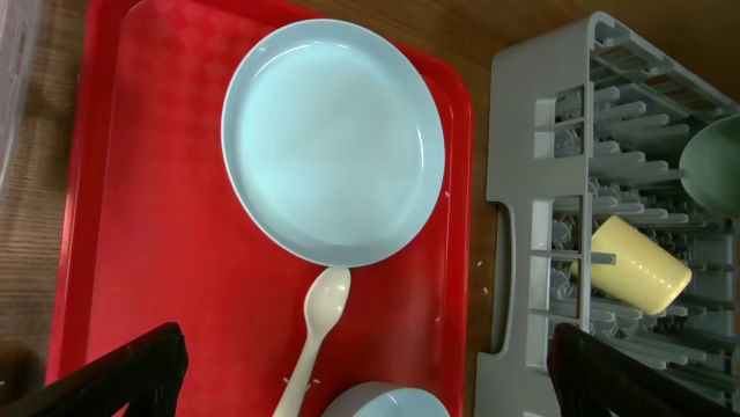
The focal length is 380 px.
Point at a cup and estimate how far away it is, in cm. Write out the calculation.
Pixel: (649, 277)
Opposite edges: (614, 297), (652, 242)
Size in the image = √((652 - 614)² + (297 - 242)²) = 67 px
True size ≈ 6.3 cm
Depth = focal length × true size / size in the image = 380 × 6.3 / 67 = 35.7 cm
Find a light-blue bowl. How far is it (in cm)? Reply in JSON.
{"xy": [332, 139], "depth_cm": 29.5}
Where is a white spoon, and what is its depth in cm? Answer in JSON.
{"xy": [327, 294], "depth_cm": 27.9}
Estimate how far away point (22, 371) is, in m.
0.20
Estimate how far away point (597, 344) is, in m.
0.08
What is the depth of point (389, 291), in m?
0.32
